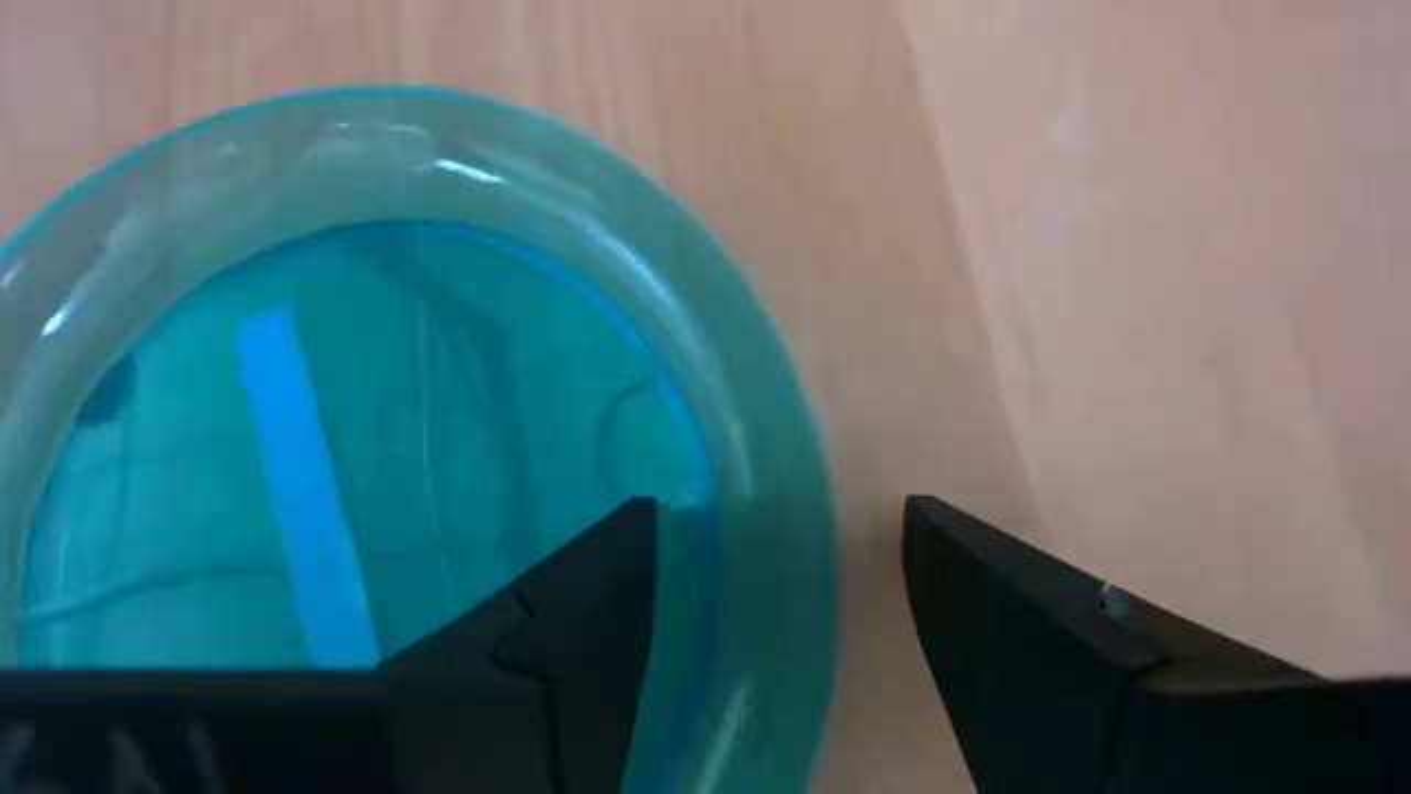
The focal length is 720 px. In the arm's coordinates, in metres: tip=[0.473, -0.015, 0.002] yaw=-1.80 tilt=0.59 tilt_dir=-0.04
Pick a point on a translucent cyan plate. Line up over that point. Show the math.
Translucent cyan plate: pixel (384, 338)
Where the gripper would land: (777, 526)
Gap right in the picture ≈ -0.068 m
Gap up in the picture ≈ 0.032 m
Picture right, in the arm's axes = (cos(yaw), sin(yaw)) = (cos(-1.80), sin(-1.80)) = (-0.227, -0.974)
Picture up, in the arm's axes = (-sin(yaw), cos(yaw)) = (0.974, -0.227)
Move = gap right * picture right + gap up * picture up = -0.068 * (-0.227, -0.974) + 0.032 * (0.974, -0.227) = (0.047, 0.059) m
New position = tip + move = (0.473, -0.015) + (0.047, 0.059) = (0.520, 0.044) m
Length of the move = sqrt(0.047^2 + 0.059^2) = 0.075 m
Lined up already (within 0.02 m)? 0.075 >= 0.02, so no
